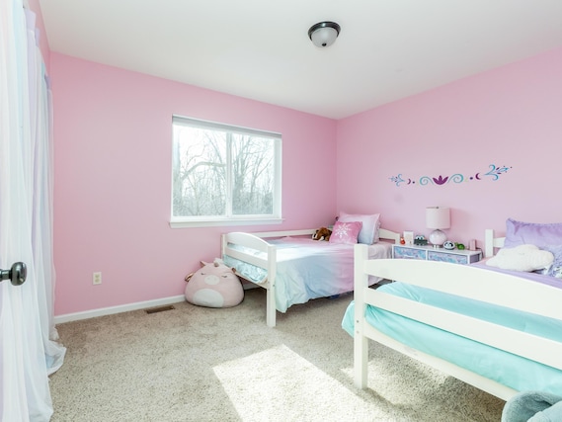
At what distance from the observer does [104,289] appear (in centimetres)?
272

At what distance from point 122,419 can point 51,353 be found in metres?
0.82

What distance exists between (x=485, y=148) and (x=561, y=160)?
1.89ft

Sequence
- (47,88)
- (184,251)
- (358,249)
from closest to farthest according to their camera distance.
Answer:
(358,249) → (47,88) → (184,251)

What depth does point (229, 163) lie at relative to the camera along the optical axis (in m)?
3.56

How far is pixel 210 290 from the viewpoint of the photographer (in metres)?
2.91

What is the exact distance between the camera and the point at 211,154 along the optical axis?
3451 mm

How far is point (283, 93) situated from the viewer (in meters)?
3.46

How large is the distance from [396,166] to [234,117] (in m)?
2.07

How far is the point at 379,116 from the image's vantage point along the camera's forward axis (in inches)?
157

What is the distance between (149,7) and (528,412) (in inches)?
108

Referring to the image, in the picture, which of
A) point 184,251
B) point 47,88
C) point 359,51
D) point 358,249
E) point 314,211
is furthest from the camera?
point 314,211

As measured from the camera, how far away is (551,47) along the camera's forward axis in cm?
261

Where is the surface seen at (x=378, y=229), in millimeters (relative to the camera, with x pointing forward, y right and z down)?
(3855, 1220, 236)

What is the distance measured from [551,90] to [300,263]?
101 inches

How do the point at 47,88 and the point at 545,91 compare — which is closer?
the point at 47,88

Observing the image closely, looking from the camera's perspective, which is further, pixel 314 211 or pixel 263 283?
pixel 314 211

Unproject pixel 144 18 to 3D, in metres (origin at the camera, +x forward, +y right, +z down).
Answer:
(2.08, -0.96, -1.35)

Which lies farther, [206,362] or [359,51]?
[359,51]

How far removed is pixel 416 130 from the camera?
3.60 meters

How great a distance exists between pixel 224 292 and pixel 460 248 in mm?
2420

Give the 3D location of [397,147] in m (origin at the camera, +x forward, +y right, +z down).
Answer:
(3.79, 1.43, -0.78)

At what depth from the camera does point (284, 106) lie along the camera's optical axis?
3.91 m
